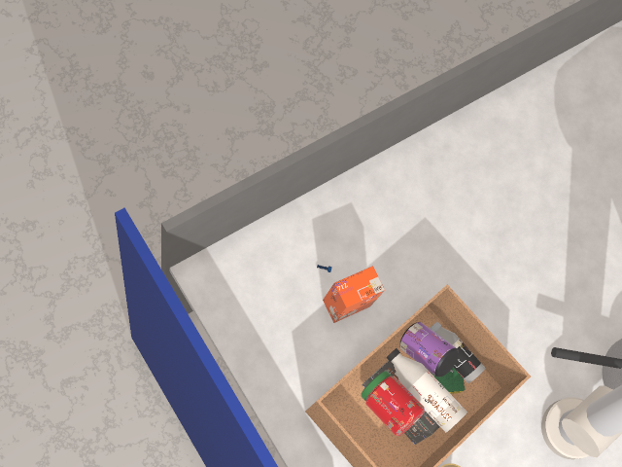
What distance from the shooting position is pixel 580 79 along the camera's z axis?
2537 millimetres

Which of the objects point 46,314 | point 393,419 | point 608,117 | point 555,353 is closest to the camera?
point 393,419

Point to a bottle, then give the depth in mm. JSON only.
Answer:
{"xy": [428, 391], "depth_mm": 2077}

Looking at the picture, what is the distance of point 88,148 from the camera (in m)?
2.961

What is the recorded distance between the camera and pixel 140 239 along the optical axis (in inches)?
68.50

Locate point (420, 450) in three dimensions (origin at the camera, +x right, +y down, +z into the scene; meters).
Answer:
(0.240, 0.476, 2.202)

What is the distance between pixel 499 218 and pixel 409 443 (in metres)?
0.579

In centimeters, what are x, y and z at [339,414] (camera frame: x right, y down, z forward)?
(6.3, 39.7, 220.0)

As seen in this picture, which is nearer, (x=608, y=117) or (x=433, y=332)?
(x=433, y=332)

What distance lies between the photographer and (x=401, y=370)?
6.889 ft

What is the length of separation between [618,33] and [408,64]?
772 mm

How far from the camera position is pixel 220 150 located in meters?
3.018

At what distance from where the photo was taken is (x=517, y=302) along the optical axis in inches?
92.07

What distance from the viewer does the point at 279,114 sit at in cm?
308.0

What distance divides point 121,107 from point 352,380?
4.082 ft

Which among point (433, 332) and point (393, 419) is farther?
point (433, 332)

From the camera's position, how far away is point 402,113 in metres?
2.180

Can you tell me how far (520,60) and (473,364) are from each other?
727 mm
